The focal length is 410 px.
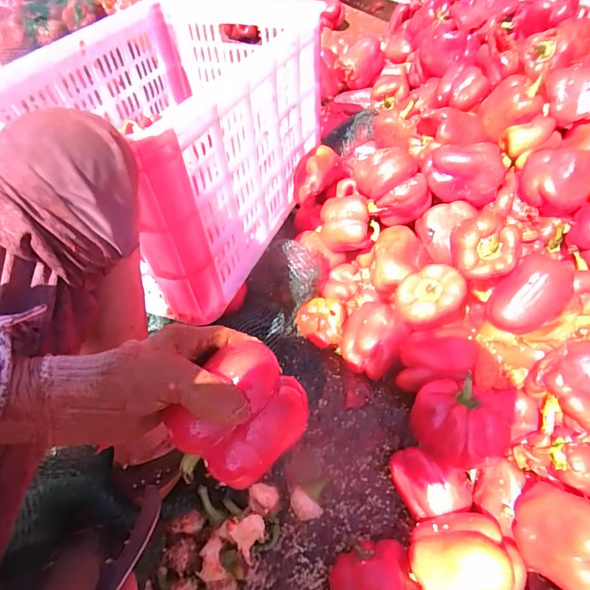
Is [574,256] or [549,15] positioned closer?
[574,256]

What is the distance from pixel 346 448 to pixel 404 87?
0.74 meters

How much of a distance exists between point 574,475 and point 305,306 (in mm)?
410

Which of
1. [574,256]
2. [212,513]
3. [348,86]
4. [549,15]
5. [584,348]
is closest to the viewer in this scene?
[584,348]

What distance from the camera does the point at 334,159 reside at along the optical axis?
709mm

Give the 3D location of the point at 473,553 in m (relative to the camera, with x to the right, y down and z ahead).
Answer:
(0.186, 0.270, 0.424)

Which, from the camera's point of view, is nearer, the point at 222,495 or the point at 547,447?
the point at 547,447

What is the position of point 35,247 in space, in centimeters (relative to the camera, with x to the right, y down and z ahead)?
(-18.5, -3.4, 28.9)

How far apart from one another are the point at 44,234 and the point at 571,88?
69.5cm

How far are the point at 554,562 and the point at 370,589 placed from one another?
0.605 ft

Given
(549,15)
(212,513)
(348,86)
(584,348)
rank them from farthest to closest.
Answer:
1. (348,86)
2. (549,15)
3. (212,513)
4. (584,348)

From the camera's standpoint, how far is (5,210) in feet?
0.91

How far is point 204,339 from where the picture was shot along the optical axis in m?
0.31

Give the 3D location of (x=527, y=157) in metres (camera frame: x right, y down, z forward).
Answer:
(0.349, -0.206, 0.609)

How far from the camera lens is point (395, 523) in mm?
535

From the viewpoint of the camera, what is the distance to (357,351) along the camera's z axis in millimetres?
603

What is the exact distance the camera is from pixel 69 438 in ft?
0.86

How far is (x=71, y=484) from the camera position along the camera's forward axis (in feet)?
1.59

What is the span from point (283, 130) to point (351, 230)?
21.0 centimetres

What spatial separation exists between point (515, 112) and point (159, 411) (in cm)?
68.0

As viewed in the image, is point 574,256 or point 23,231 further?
point 574,256

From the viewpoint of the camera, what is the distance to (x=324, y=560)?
0.52m

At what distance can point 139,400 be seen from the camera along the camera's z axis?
9.96 inches
